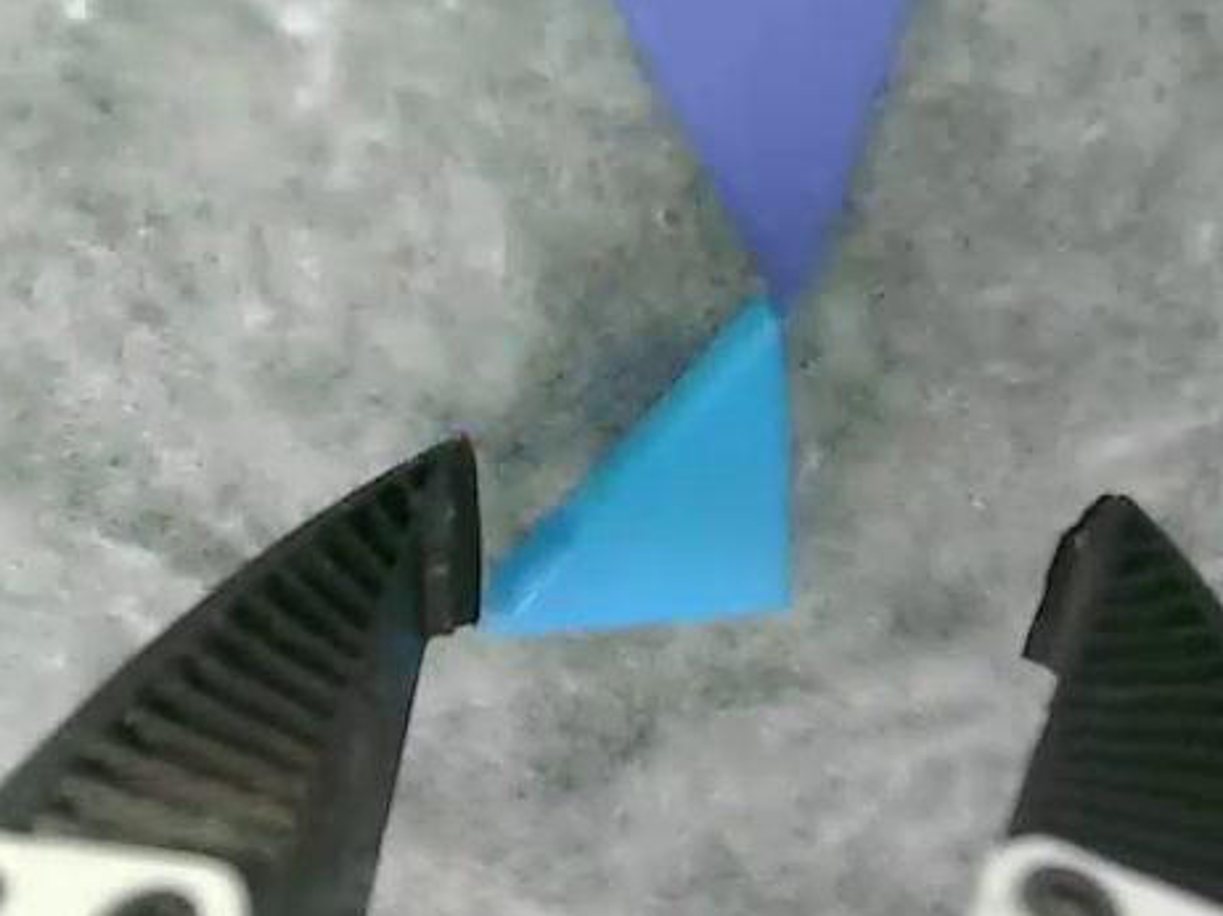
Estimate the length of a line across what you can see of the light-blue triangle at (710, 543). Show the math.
Physical span ≈ 2.4 cm
Edges: (615, 453), (776, 607)
Apparent span = sqrt((776 - 615)^2 + (607 - 453)^2) = 223 px
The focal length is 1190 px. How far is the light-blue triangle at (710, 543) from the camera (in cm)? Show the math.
Depth = focal length * physical span / apparent span = 1190 * 2.4 / 223 = 12.8 cm
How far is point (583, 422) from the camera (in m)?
0.126
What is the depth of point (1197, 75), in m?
0.113
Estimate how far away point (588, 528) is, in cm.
12.6
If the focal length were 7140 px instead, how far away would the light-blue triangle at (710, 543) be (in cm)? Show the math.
Depth = focal length * physical span / apparent span = 7140 * 2.4 / 223 = 76.8 cm
